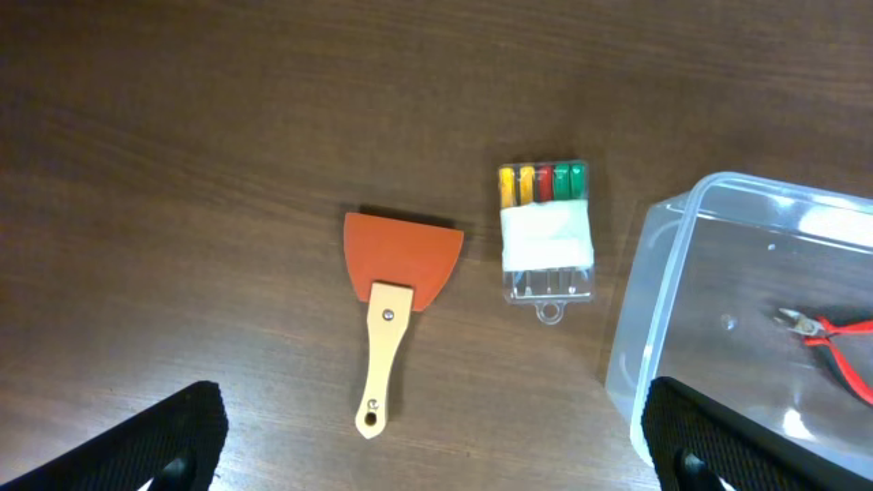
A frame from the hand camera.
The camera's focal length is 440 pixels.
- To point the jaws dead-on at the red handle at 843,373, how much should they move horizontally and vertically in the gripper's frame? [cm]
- Right 32 cm / down 17 cm.
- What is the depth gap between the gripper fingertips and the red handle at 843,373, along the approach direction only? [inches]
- 8 in.
